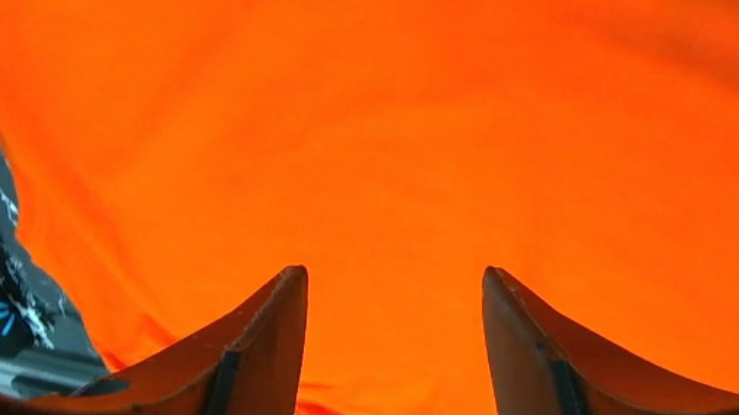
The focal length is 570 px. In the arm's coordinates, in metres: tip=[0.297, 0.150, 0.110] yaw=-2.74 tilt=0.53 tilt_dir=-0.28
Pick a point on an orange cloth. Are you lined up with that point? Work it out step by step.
Orange cloth: pixel (392, 69)
Going straight down, the gripper lands at: (499, 134)
Error right in the image ≈ -0.045 m
Error up in the image ≈ 0.021 m
Image right, in the arm's axes = (cos(yaw), sin(yaw)) = (cos(-2.74), sin(-2.74)) = (-0.920, -0.391)
Image up, in the arm's axes = (-sin(yaw), cos(yaw)) = (0.391, -0.920)
Move = error right × image right + error up × image up = -0.045 × (-0.920, -0.391) + 0.021 × (0.391, -0.920) = (0.050, -0.002) m
Target = tip + move = (0.297, 0.150) + (0.050, -0.002) = (0.347, 0.148) m
Length of the move = √(0.050² + (-0.002)²) = 0.050 m
Lined up (within 0.02 m)? 0.050 ≥ 0.02, so no
